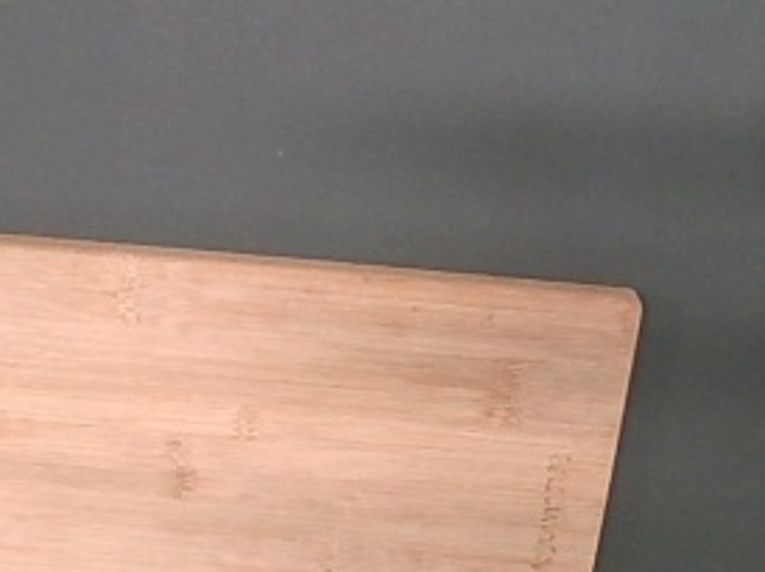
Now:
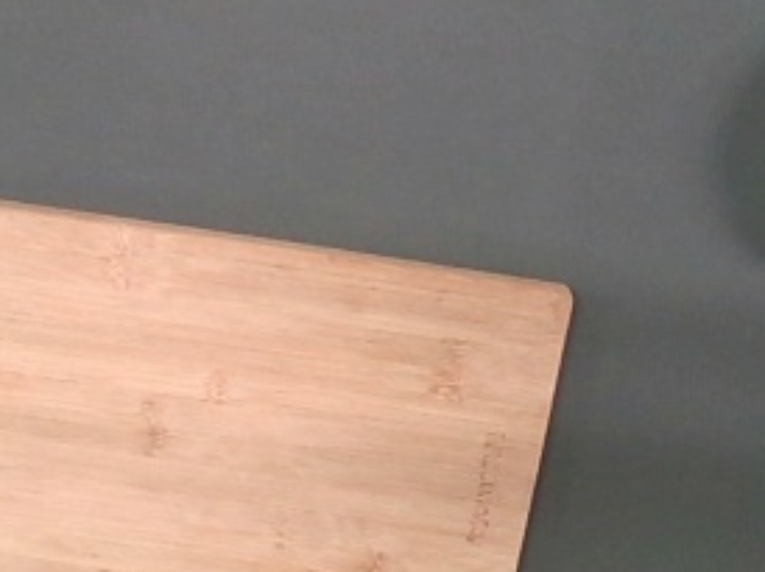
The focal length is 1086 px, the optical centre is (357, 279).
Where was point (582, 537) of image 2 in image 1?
[658, 554]
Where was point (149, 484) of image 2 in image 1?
[181, 527]
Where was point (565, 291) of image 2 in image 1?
[633, 299]
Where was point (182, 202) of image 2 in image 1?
[193, 223]
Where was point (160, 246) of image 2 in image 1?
[172, 276]
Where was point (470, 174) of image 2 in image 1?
[518, 173]
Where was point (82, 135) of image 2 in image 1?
[73, 156]
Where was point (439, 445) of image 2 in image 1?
[497, 471]
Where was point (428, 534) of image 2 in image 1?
[489, 563]
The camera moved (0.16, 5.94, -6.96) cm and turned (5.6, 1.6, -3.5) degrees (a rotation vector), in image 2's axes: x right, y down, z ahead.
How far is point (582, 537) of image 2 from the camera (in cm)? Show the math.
Match in image 1: (658, 554)
Lens distortion: small
With the camera's turn undone = (658, 554) rotated by (-5.6, -1.6, 3.5) degrees = (613, 685)
Disparity in y = 685 - 537 = 148 px
Pixels from centre = 685 - 279 = 406 px
Depth = (focal length * move down - pixels from centre * move ahead) / disparity = (1086 * 5.94 - 406 * (-6.96)) / 148 = (6450.84 - (-2825.76)) / 148 = 9276.6 / 148 = 62.7 cm
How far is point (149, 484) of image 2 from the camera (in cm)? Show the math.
Match in image 1: (181, 527)
Lens distortion: small
With the camera's turn undone = (181, 527) rotated by (-5.6, -1.6, 3.5) degrees = (126, 630)
Disparity in y = 630 - 484 = 146 px
Pixels from centre = 630 - 279 = 351 px
Depth = (focal length * move down - pixels from centre * move ahead) / disparity = (1086 * 5.94 - 351 * (-6.96)) / 146 = (6450.84 - (-2442.96)) / 146 = 8893.8 / 146 = 60.9 cm
